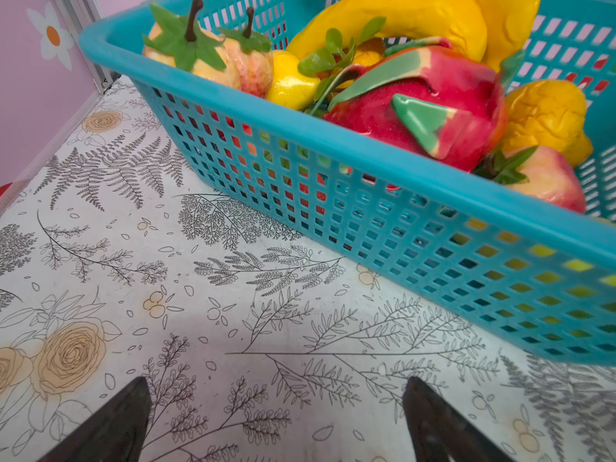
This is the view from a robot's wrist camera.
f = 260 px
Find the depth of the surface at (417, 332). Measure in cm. 16.8
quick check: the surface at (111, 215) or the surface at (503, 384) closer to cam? surface at (503, 384)
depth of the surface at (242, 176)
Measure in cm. 17.1
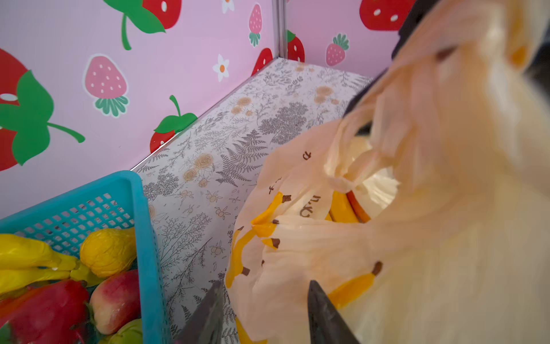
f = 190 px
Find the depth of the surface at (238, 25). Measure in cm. 53.4
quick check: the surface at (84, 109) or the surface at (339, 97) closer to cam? surface at (84, 109)
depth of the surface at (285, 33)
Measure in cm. 66.7
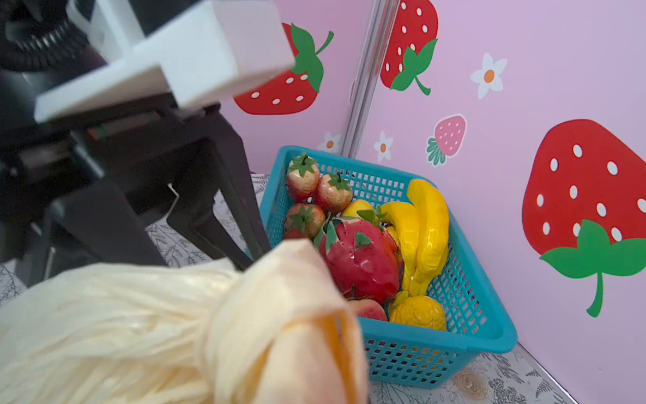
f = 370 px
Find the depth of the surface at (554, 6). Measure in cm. 46.3
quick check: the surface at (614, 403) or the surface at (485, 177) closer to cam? surface at (614, 403)
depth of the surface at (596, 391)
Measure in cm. 42.2
